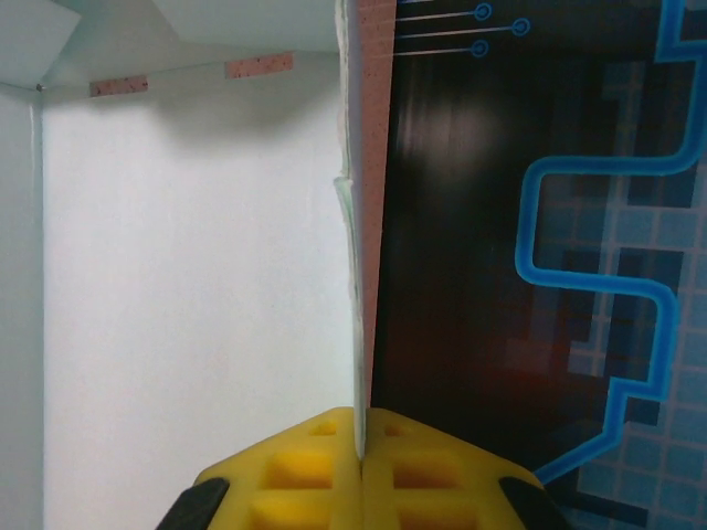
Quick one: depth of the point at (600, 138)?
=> It's about 422 millimetres away.
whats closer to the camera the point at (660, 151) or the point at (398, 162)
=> The point at (660, 151) is closer.
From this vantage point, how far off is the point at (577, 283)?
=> 441 millimetres from the camera.
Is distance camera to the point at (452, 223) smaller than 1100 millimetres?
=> Yes.
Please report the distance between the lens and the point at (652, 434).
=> That's 427 millimetres.
